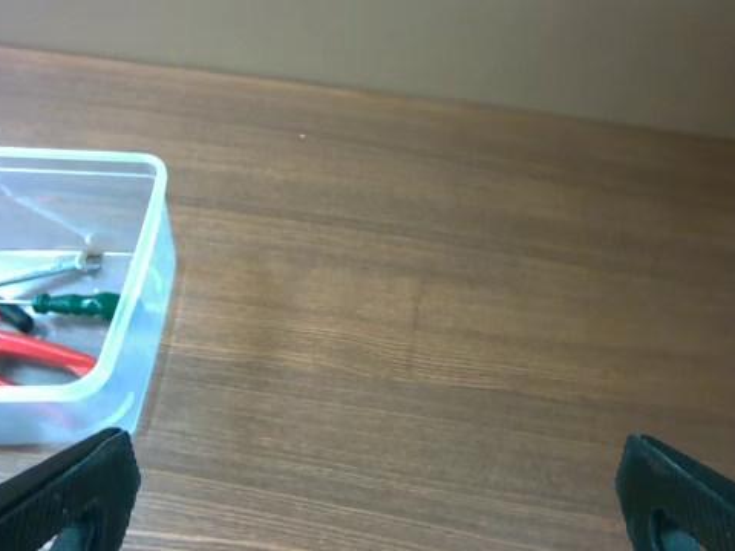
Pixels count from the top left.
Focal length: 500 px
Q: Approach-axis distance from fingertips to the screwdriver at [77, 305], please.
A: ~24.4 centimetres
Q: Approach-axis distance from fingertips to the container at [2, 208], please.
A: ~28.5 centimetres
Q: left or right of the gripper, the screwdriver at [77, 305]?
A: left
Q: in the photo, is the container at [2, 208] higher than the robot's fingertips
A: yes
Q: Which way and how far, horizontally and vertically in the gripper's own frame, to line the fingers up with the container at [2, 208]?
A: left by 28.6 centimetres, then down by 3.9 centimetres
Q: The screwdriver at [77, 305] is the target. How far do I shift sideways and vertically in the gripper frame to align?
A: left by 22.0 centimetres, then down by 9.9 centimetres
